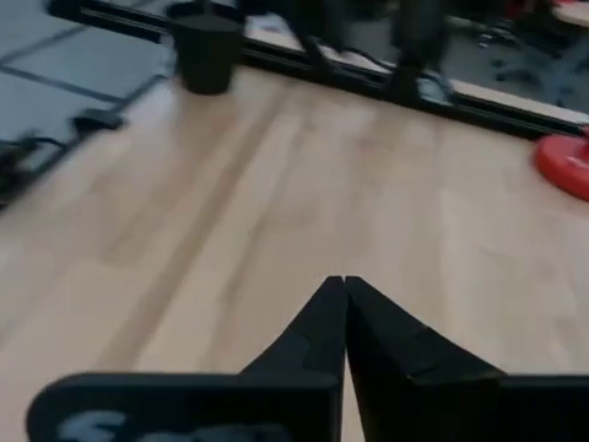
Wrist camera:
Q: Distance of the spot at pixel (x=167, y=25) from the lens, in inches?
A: It's about 21.1 in away.
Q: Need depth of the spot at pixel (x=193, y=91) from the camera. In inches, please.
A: Depth: 22.9 in.
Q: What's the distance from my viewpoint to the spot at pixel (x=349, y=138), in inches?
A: 21.9 in or so.
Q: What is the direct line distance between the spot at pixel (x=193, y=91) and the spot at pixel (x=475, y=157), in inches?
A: Approximately 16.7 in.
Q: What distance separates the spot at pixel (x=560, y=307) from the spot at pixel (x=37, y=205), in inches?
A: It comes to 20.4 in.
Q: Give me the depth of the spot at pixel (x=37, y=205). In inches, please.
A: Roughly 14.9 in.
